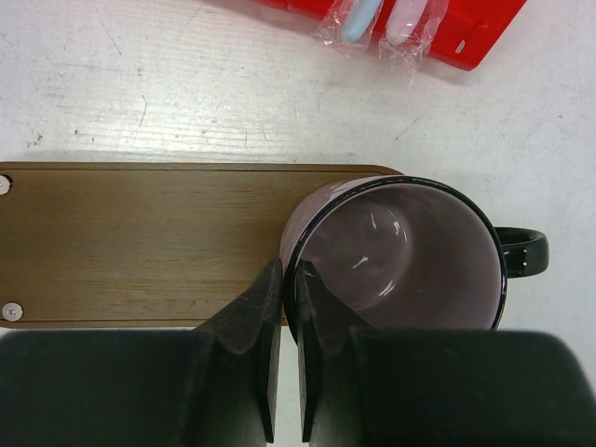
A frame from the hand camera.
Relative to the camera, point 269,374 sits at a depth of 8 centimeters.
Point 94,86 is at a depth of 23 centimeters.
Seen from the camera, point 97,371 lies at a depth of 3 centimeters.
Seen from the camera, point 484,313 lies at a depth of 15 centimeters.
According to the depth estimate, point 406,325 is 19 centimeters from the camera.
